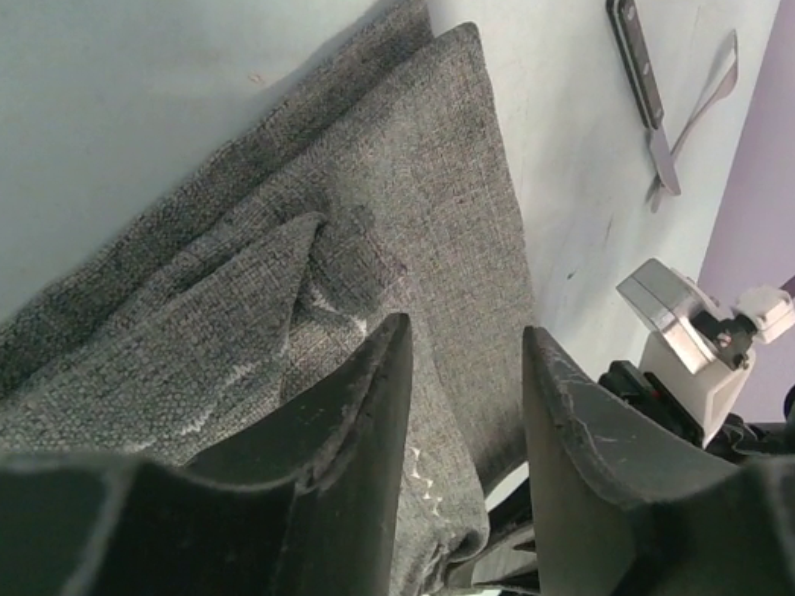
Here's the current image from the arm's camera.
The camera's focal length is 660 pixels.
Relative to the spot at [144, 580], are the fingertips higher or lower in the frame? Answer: In the frame, the fingertips appear higher than the spot at [144, 580].
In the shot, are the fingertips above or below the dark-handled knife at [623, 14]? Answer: The fingertips appear below the dark-handled knife at [623, 14] in the shot.
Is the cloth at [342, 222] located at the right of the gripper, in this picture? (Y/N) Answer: N
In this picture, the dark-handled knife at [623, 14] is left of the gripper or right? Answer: Right, I think.
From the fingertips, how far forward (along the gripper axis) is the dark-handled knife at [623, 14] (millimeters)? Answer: 187 millimeters along the approach axis.
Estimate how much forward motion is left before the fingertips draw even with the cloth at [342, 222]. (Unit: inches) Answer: About 0.7 inches along the axis.
